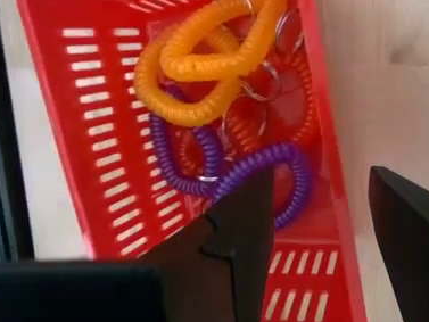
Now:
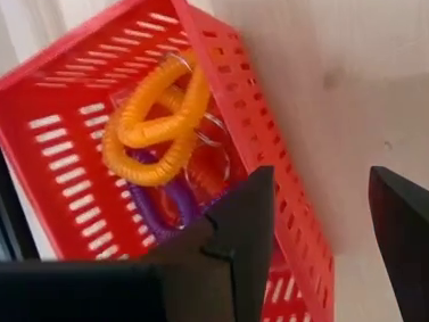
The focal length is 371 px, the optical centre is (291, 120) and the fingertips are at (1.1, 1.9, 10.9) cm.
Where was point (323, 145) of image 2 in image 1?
[373, 121]
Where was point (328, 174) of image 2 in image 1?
[370, 153]
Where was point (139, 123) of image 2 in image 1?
[189, 55]
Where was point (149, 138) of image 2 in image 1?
[199, 72]
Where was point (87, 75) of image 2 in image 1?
out of view
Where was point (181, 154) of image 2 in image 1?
[223, 99]
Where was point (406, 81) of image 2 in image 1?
out of view
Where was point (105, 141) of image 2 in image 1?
[138, 69]
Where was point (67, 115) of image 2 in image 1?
[102, 32]
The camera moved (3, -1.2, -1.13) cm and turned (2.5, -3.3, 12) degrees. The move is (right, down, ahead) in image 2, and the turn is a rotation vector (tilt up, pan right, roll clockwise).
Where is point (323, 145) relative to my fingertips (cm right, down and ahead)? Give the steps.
Same point in image 1: (373, 121)
Lens distortion: small
With the camera's turn undone = (373, 121) rotated by (-2.5, 3.3, -12) degrees = (396, 118)
Shift in x = 396 - 323 = 73 px
Pixels from centre = 396 - 291 = 105 px
Depth = (focal length * move right - pixels from centre * move ahead) / shift = (371 * 3 - 105 * (-1.13)) / 73 = (1113 - (-118.65)) / 73 = 1231.65 / 73 = 16.9 cm
Right of the camera = (x - centre x) * depth / focal length = (323 - 291) * 16.9 / 371 = 1.5 cm
Down from the camera = (y - centre y) * depth / focal length = (145 - 120) * 16.9 / 371 = 1.1 cm
From the fingertips = (right, down, depth) - fingertips = (1.5, 1.1, 16.9) - (1.1, 1.9, 10.9) = (0.4, -0.8, 6.0) cm
Between the fingers? no
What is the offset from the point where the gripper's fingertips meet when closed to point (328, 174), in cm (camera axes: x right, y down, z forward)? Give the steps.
Same point in image 1: (370, 153)
Lens distortion: small
With the camera's turn undone = (370, 153) rotated by (-2.5, 3.3, -12) degrees = (400, 150)
Shift in x = 400 - 328 = 72 px
Pixels from centre = 400 - 291 = 109 px
Depth = (focal length * move right - pixels from centre * move ahead) / shift = (371 * 3 - 109 * (-1.13)) / 72 = (1113 - (-123.17)) / 72 = 1236.17 / 72 = 17.2 cm
Right of the camera = (x - centre x) * depth / focal length = (328 - 291) * 17.2 / 371 = 1.7 cm
Down from the camera = (y - centre y) * depth / focal length = (174 - 120) * 17.2 / 371 = 2.5 cm
From the fingertips = (right, down, depth) - fingertips = (1.7, 2.5, 17.2) - (1.1, 1.9, 10.9) = (0.6, 0.6, 6.3) cm
Between the fingers? no
